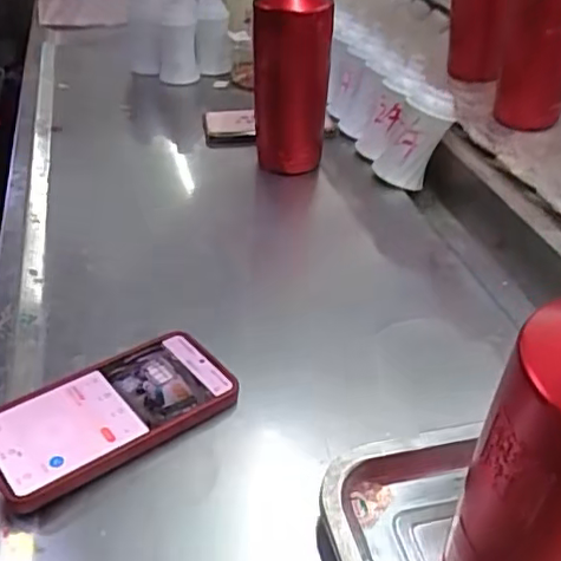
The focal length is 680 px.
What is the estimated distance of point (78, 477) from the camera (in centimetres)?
40.0

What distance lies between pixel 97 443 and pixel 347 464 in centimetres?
15.6

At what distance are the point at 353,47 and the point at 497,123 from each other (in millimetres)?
227

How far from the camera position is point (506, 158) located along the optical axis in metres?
0.743

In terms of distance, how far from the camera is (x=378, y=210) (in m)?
0.783

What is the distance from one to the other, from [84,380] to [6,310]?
12.2cm

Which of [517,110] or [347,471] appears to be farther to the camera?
[517,110]

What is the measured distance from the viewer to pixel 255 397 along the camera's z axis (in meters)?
1.171

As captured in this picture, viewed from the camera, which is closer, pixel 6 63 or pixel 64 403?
pixel 64 403

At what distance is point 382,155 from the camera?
0.793 meters

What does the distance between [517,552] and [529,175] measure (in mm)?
470

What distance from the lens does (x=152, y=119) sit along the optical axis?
0.968m

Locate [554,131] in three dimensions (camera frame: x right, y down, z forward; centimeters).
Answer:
(32.2, -17.5, 81.8)

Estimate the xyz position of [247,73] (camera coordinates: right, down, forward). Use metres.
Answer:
(-0.050, -0.310, 1.027)

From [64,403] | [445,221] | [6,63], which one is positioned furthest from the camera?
[6,63]

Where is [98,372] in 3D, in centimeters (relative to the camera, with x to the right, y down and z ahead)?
(-12.7, 6.4, 46.6)

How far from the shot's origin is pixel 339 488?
1.280 feet

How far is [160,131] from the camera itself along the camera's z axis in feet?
3.199

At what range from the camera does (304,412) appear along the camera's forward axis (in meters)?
1.155

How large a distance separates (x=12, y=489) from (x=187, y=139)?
0.726 m

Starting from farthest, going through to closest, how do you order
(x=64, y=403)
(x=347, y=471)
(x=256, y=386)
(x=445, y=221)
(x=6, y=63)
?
(x=6, y=63)
(x=256, y=386)
(x=445, y=221)
(x=64, y=403)
(x=347, y=471)

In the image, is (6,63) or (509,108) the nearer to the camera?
(509,108)

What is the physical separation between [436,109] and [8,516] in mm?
582
